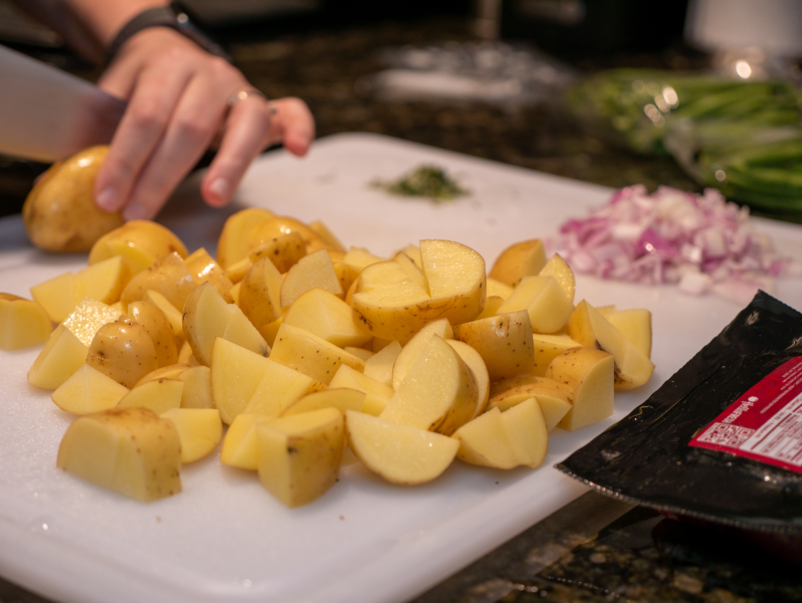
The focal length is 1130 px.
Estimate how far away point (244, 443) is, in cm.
40.6
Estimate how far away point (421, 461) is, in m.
0.40
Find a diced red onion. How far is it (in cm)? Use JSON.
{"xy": [673, 242], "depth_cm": 57.6}
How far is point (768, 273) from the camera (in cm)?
57.1
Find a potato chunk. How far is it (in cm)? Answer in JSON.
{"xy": [123, 453], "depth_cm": 39.6}
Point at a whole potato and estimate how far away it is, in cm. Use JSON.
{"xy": [68, 205], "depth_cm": 57.0}
